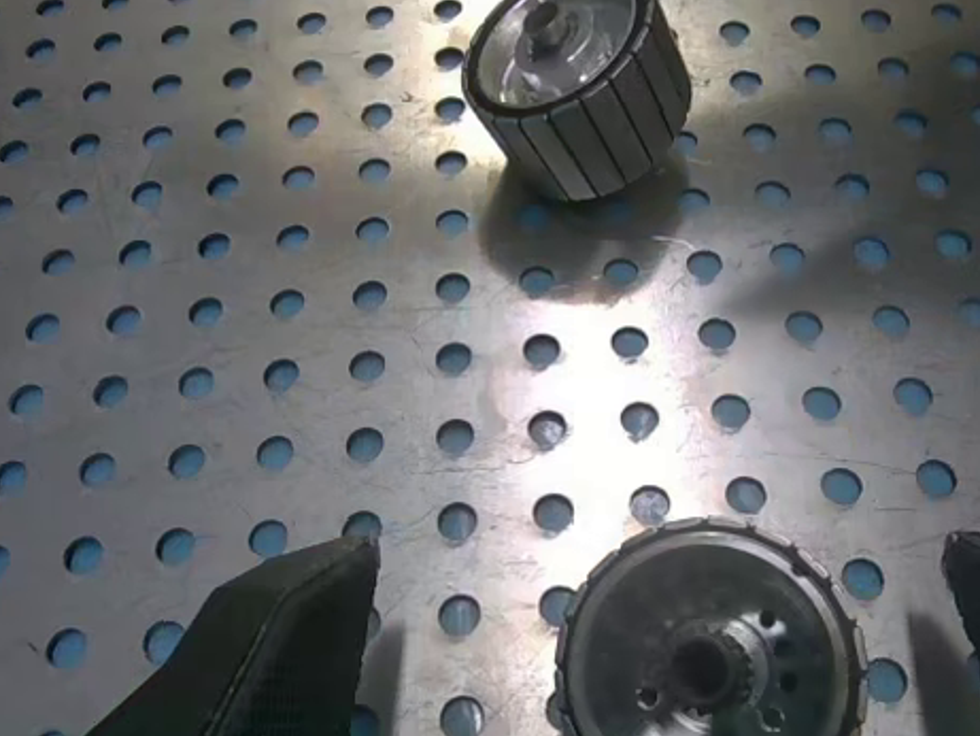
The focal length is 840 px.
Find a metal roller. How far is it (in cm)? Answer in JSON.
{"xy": [575, 71], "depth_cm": 13.0}
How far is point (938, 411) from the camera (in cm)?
12.8
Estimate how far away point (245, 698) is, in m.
0.067
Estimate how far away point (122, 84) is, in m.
0.170
